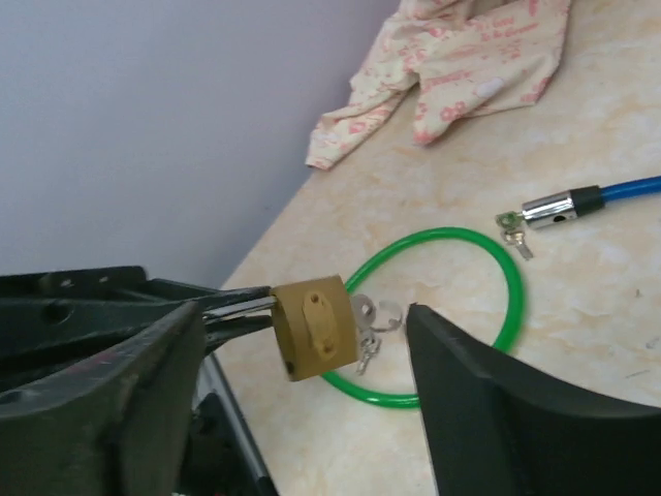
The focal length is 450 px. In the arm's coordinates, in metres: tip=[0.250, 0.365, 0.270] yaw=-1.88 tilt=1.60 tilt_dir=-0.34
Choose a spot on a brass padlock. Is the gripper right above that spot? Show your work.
Brass padlock: pixel (314, 322)
Where the gripper would land: (554, 483)
Gap right in the image ≈ -0.016 m
Gap up in the image ≈ 0.013 m
Image right, in the arm's axes = (cos(yaw), sin(yaw)) = (cos(-1.88), sin(-1.88)) = (-0.304, -0.953)
Image up, in the arm's axes = (-sin(yaw), cos(yaw)) = (0.953, -0.304)
Move = gap right × image right + gap up × image up = -0.016 × (-0.304, -0.953) + 0.013 × (0.953, -0.304) = (0.017, 0.011) m
New position = tip + move = (0.250, 0.365) + (0.017, 0.011) = (0.267, 0.376) m
Length of the move = √(0.017² + 0.011²) = 0.02025 m
Lined up (within 0.02 m)? 0.02025 ≥ 0.02, so no
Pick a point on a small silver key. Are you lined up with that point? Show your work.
Small silver key: pixel (512, 237)
Where the gripper would land: (554, 483)
Gap right in the image ≈ 0.035 m (as if seen from straight overhead; perspective puts the point's pixel left of the landing spot)
Gap up in the image ≈ 0.200 m
Image right, in the arm's axes = (cos(yaw), sin(yaw)) = (cos(-1.88), sin(-1.88)) = (-0.304, -0.953)
Image up, in the arm's axes = (-sin(yaw), cos(yaw)) = (0.953, -0.304)
Move = gap right × image right + gap up × image up = 0.035 × (-0.304, -0.953) + 0.200 × (0.953, -0.304) = (0.180, -0.094) m
New position = tip + move = (0.250, 0.365) + (0.180, -0.094) = (0.430, 0.271) m
Length of the move = √(0.180² + (-0.094)²) = 0.203 m
Lined up (within 0.02 m)? 0.203 ≥ 0.02, so no
